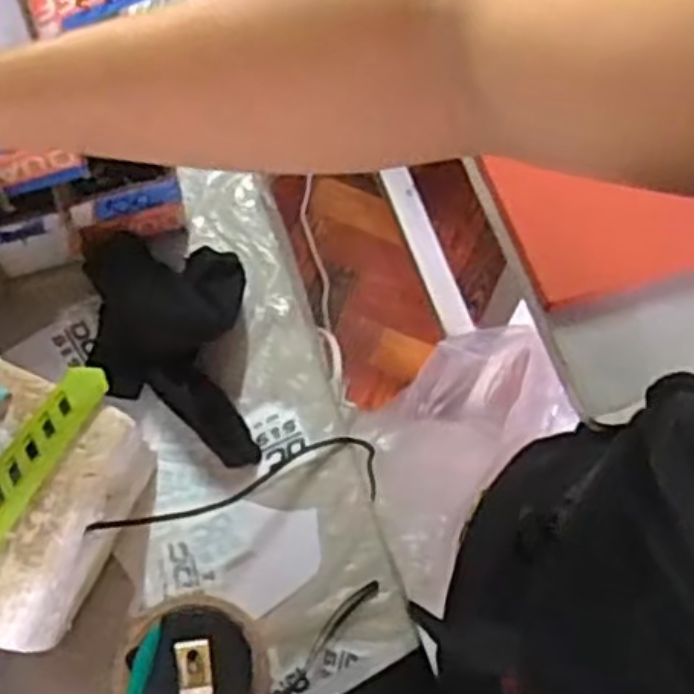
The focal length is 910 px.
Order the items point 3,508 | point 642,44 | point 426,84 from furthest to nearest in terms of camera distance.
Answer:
point 3,508 > point 426,84 > point 642,44

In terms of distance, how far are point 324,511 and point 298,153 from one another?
29.0 centimetres

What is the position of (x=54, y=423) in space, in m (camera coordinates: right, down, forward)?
(-0.163, 0.042, 0.510)

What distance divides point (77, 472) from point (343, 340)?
0.940 metres

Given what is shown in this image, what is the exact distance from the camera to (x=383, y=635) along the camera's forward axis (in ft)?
1.927

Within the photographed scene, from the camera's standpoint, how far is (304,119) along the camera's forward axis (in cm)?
38.5

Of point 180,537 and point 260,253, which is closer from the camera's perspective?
point 180,537

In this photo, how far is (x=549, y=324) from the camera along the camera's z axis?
1.802 feet

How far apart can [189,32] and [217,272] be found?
0.855 ft

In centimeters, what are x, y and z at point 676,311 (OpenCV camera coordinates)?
(19.9, -2.1, 54.9)

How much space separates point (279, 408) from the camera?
64.0cm

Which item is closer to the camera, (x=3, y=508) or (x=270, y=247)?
(x=3, y=508)

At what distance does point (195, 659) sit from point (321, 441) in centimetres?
16.8

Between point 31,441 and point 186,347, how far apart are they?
14.7 cm

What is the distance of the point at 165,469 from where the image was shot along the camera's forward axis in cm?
62.1

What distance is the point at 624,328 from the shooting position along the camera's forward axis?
1.797ft

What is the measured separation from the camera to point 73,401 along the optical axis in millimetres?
516

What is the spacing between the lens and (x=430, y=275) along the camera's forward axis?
1216 mm

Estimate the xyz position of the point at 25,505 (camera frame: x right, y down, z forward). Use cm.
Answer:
(-17.4, 8.6, 49.7)

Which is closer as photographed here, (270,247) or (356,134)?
(356,134)

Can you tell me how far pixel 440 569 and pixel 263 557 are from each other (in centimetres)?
31.1

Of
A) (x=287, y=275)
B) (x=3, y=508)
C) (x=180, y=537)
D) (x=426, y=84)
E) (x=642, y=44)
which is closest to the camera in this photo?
(x=642, y=44)

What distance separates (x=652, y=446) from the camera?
311mm
